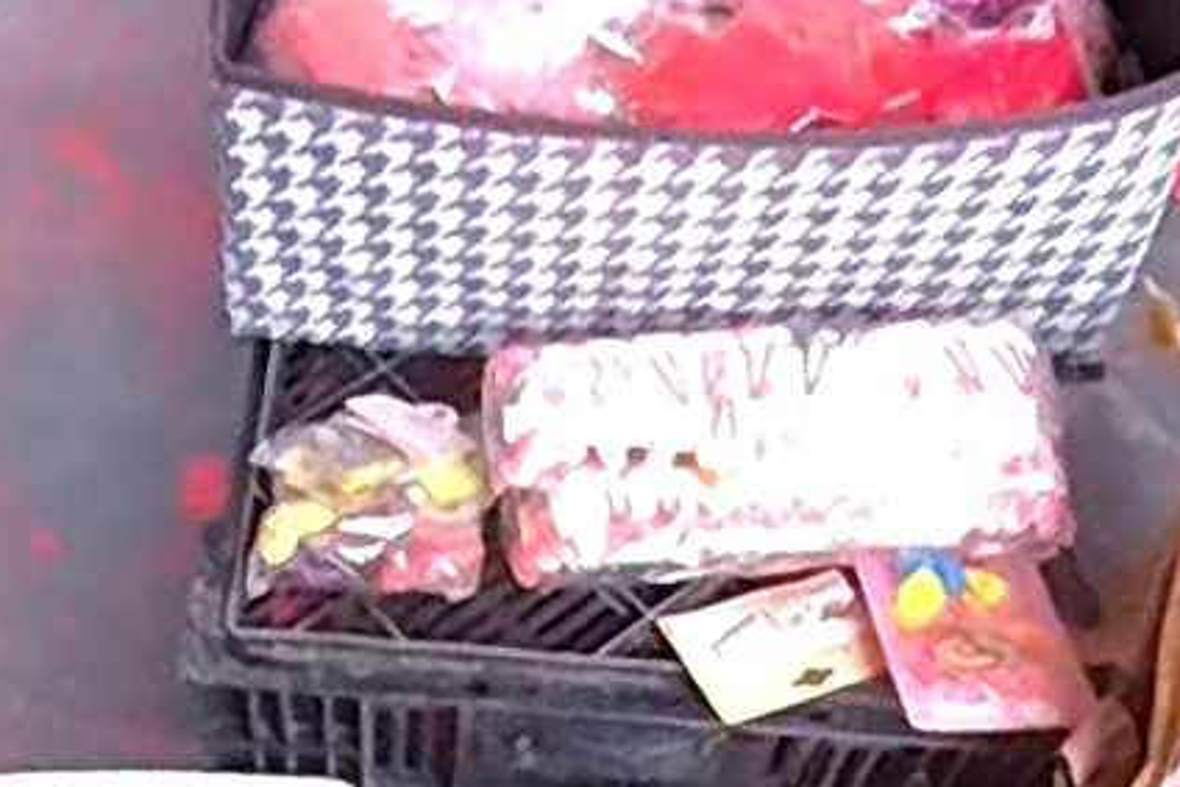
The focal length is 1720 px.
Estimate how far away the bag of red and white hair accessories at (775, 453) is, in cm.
71.3
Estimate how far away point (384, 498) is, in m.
0.711
